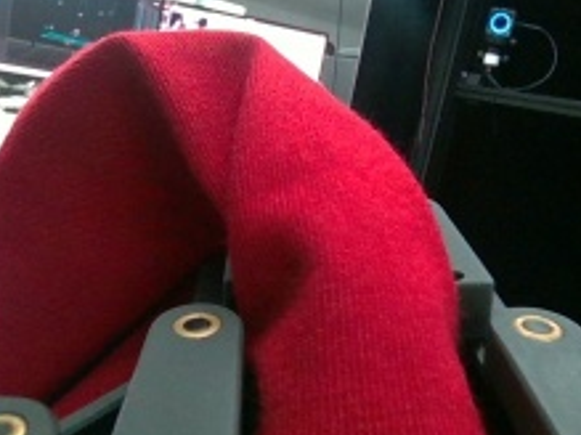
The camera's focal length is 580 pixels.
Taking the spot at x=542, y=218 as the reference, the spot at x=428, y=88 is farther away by 0.24 metres.
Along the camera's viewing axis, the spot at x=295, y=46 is 2.17 metres out.
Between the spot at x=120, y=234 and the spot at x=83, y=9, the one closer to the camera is the spot at x=120, y=234.
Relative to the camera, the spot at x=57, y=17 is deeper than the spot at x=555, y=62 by 0.26 metres.
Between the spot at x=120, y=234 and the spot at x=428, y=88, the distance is 1.77 metres.
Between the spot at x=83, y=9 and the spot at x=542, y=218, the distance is 1.53 metres.
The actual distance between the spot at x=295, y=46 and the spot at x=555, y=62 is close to 0.97 metres.
